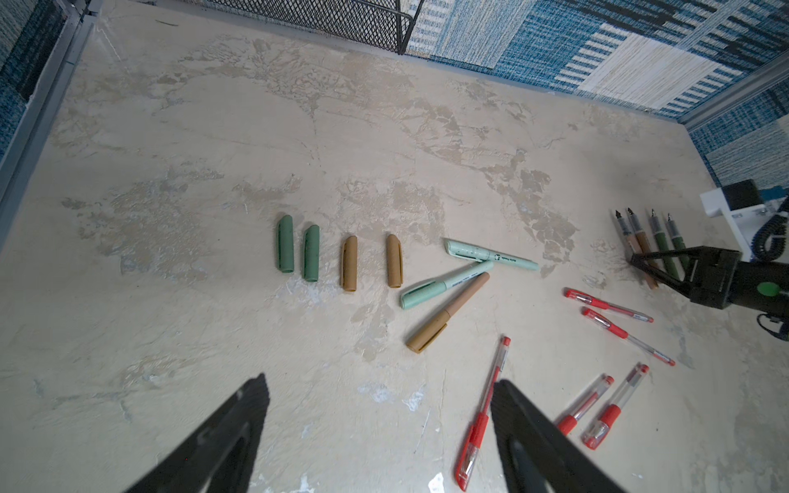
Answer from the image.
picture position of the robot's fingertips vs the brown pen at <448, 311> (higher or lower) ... lower
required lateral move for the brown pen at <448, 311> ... right
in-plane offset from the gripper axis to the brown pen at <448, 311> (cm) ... right: 8 / down: 12
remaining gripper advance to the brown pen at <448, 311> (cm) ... 18
